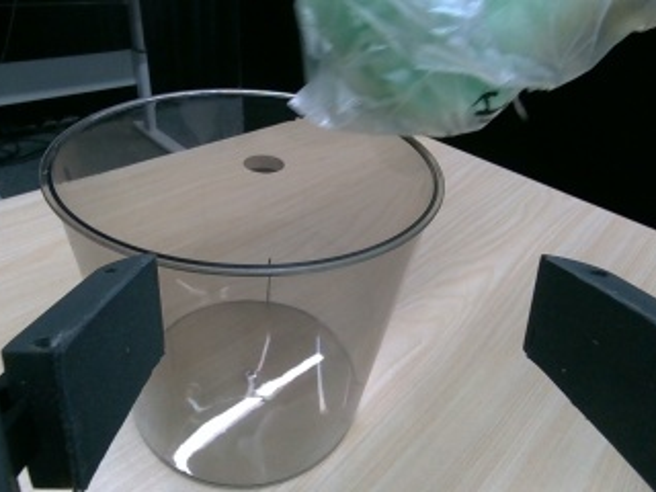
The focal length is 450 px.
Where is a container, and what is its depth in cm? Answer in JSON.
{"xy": [279, 210], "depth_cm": 26.6}
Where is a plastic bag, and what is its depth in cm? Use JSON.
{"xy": [380, 93], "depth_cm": 18.8}
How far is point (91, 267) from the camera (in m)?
0.154
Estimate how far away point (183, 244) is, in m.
0.254
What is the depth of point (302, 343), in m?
0.165
